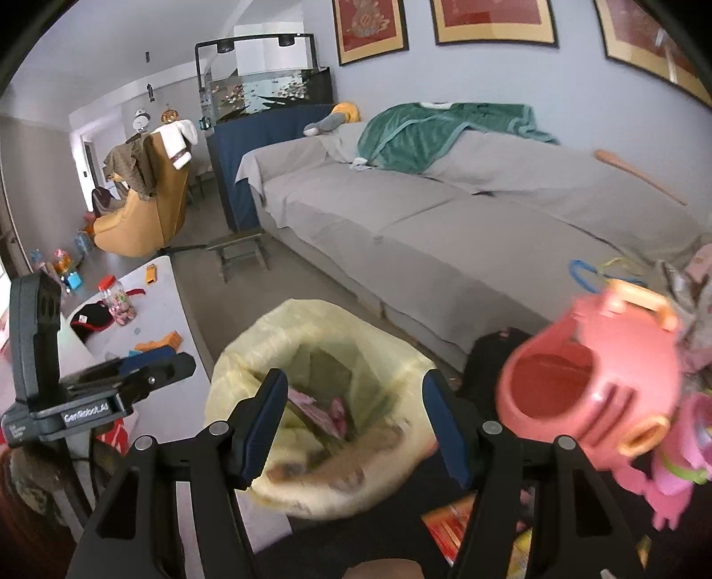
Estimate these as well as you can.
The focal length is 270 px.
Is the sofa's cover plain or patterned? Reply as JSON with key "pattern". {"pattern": "plain"}
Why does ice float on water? Ice floats because it is less dense than liquid water.
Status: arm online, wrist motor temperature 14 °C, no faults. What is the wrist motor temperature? 14 °C
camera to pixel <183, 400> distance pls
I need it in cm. 41.2cm.
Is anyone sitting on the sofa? No, nobody is sitting on the sofa.
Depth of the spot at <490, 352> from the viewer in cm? 35.2cm.
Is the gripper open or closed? It is open.
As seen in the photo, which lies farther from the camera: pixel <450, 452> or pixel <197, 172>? Pixel <197, 172>.
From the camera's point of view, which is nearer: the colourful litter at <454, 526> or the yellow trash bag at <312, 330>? The colourful litter.
